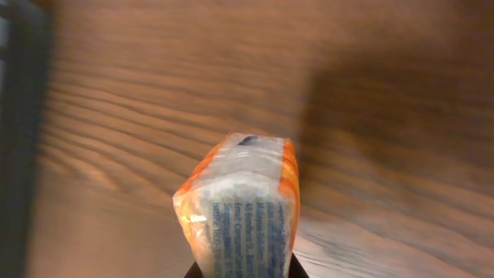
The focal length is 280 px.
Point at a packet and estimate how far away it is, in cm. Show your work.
Position in the image: (243, 200)
Opposite edges: (180, 223), (296, 223)
Span in the image = 296 - 180 = 116 px
Actual span ≈ 2.7 cm
Distance = focal length × actual span / span in the image = 280 × 2.7 / 116 = 6.5 cm
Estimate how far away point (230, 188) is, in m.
0.061
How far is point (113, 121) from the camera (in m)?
0.227
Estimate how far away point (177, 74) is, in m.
0.201
